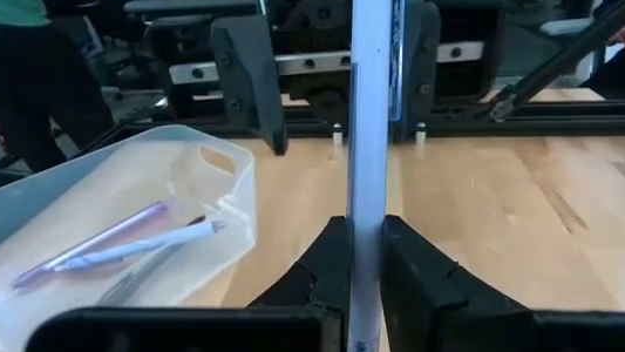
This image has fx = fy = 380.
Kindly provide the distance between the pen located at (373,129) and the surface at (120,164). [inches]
14.8 in.
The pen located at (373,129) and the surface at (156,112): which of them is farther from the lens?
The surface at (156,112).
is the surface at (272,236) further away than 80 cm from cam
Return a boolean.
False
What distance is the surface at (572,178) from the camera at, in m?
0.385 m.
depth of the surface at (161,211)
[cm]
39.2 cm.
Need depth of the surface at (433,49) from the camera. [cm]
18.1 cm.
